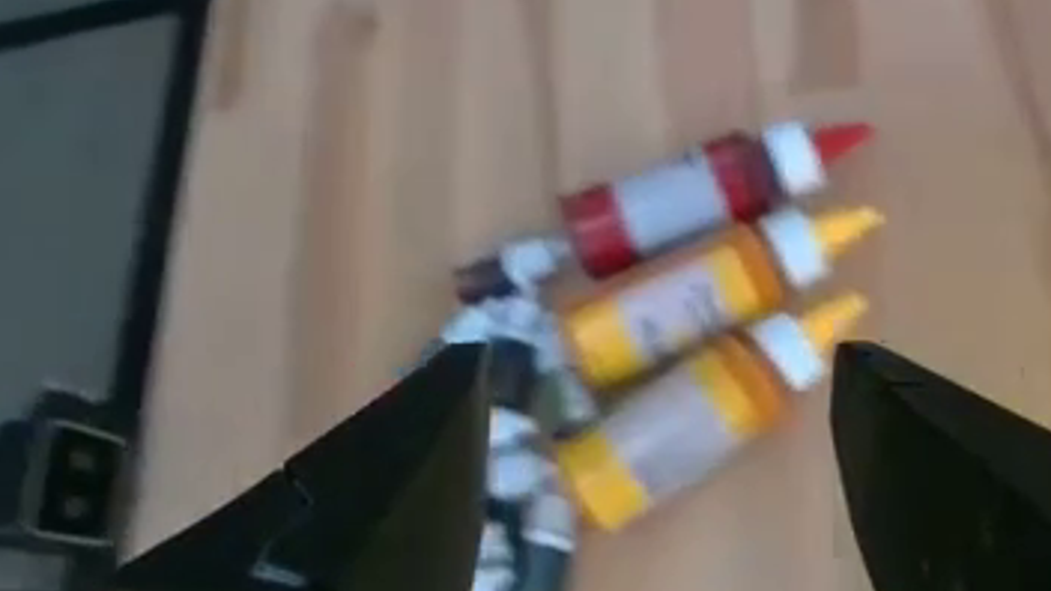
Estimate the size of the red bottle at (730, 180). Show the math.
Physical span ≈ 12.0 cm
Edge pixels: (570, 241), (869, 128)
Span in the image = √((869 - 570)² + (241 - 128)²) = 320 px
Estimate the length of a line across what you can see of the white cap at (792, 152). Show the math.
Physical span ≈ 2.8 cm
Edge pixels: (780, 124), (810, 193)
Span in the image = √((810 - 780)² + (193 - 124)²) = 75 px
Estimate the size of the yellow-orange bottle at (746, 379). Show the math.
Physical span ≈ 11.8 cm
Edge pixels: (578, 499), (858, 300)
Span in the image = √((858 - 578)² + (499 - 300)²) = 344 px
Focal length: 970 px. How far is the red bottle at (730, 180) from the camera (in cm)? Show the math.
Distance from the camera = focal length · physical span / span in the image = 970 · 12.0 / 320 = 36.4 cm
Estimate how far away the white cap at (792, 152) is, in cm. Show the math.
Distance from the camera = focal length · physical span / span in the image = 970 · 2.8 / 75 = 36.2 cm
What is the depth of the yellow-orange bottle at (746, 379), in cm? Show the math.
Distance from the camera = focal length · physical span / span in the image = 970 · 11.8 / 344 = 33.3 cm
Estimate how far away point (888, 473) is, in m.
0.10
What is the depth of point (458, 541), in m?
0.09
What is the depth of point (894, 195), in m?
0.37
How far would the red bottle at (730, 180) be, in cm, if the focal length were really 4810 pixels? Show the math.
Distance from the camera = focal length · physical span / span in the image = 4810 · 12.0 / 320 = 180.4 cm
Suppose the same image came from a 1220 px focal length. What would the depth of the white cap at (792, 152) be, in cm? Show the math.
Distance from the camera = focal length · physical span / span in the image = 1220 · 2.8 / 75 = 45.5 cm
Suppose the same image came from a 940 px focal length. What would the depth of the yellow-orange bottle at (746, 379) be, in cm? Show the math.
Distance from the camera = focal length · physical span / span in the image = 940 · 11.8 / 344 = 32.2 cm
